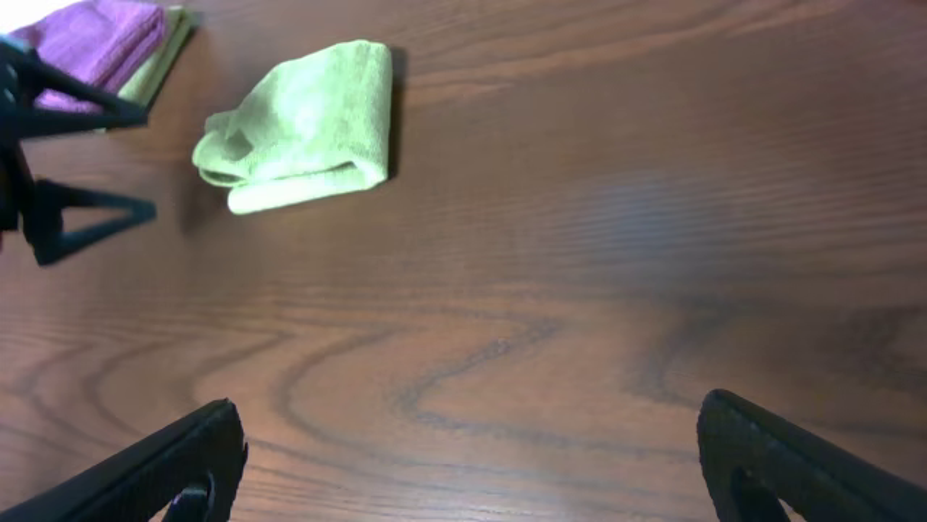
**How far off is the cloth near (294, 150) from whoever took this picture?
Options: 20.9cm | 34.6cm | 57.2cm**
34.6cm

**Judging by the image, how wide do you think the cloth near (294, 150) is?
Options: 10.0cm | 15.1cm**
15.1cm

